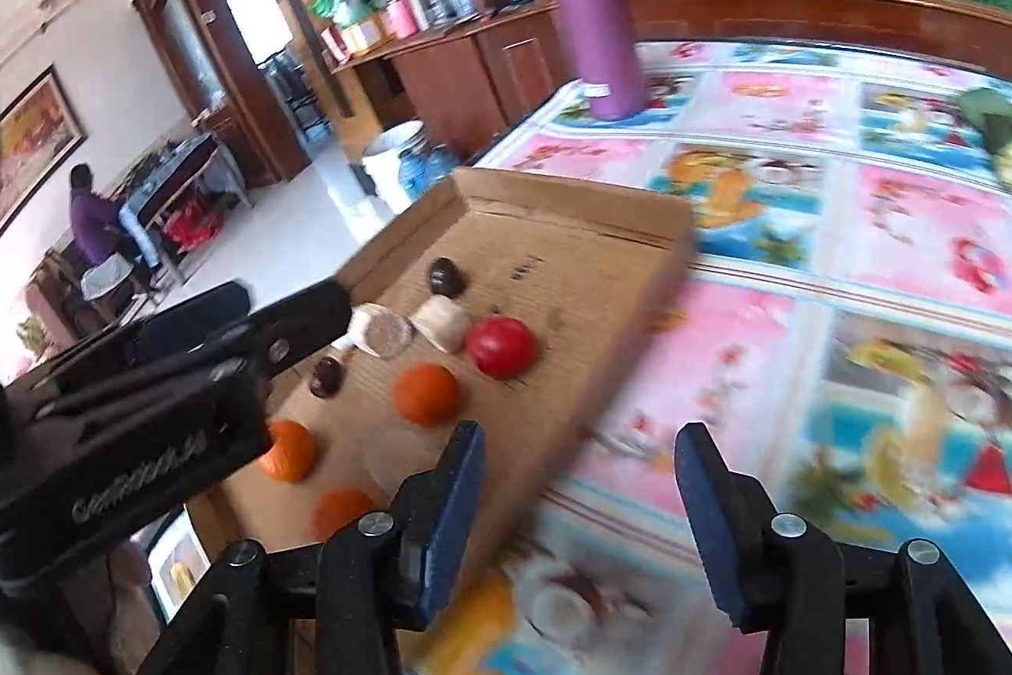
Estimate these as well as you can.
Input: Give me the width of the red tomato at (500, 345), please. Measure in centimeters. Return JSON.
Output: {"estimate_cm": 3.1}
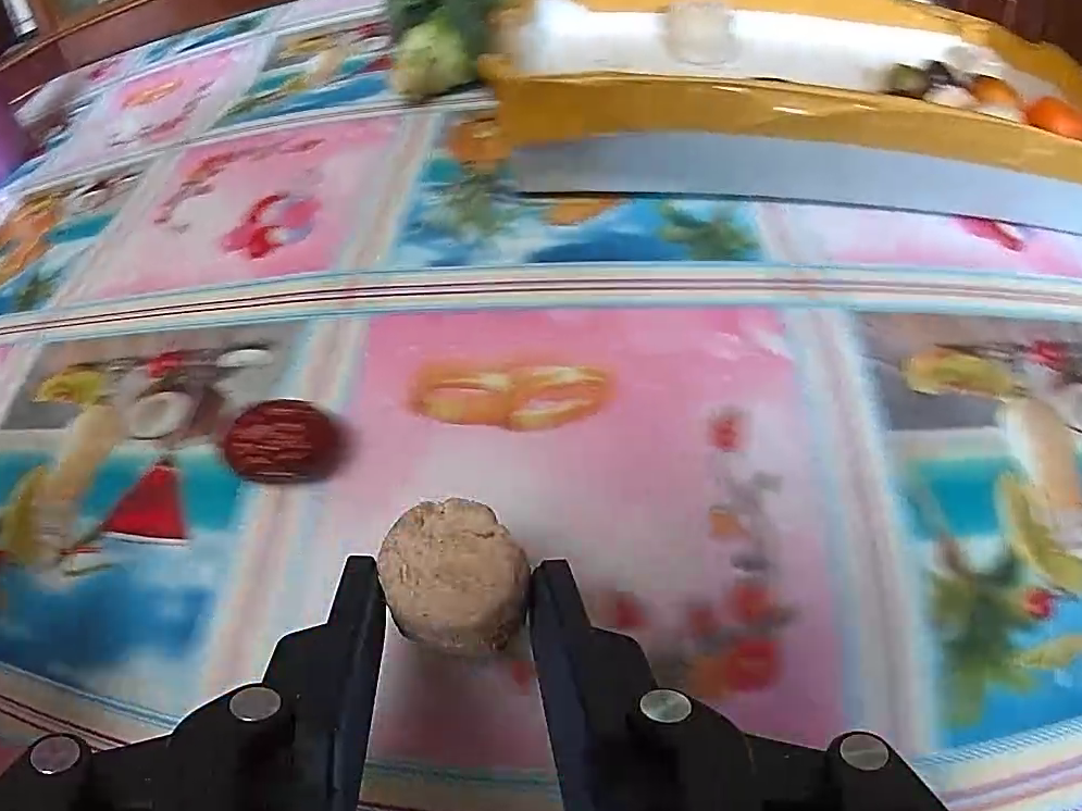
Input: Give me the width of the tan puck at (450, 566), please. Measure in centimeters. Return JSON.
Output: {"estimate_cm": 2.5}
